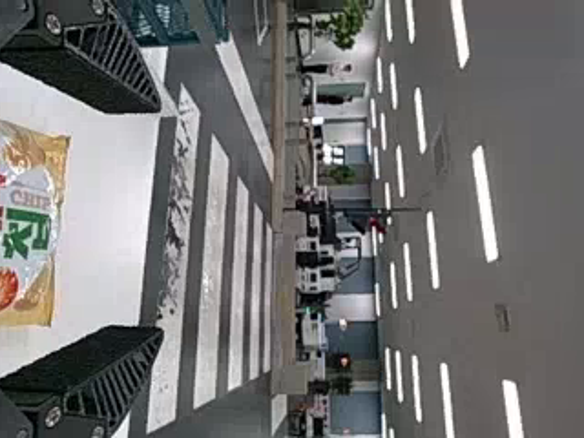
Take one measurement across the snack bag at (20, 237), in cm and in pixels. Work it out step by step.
Real span: about 17.1 cm
Endpoints: (20, 128), (20, 323)
Apparent span = 323 - 128 = 195 px
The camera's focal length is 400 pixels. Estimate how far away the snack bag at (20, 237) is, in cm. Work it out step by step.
Depth = focal length * real span / apparent span = 400 * 17.1 / 195 = 35.1 cm
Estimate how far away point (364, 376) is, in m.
13.220
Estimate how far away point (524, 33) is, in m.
3.397
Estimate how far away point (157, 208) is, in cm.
240.7
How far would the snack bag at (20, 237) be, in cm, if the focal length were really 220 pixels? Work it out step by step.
Depth = focal length * real span / apparent span = 220 * 17.1 / 195 = 19.3 cm
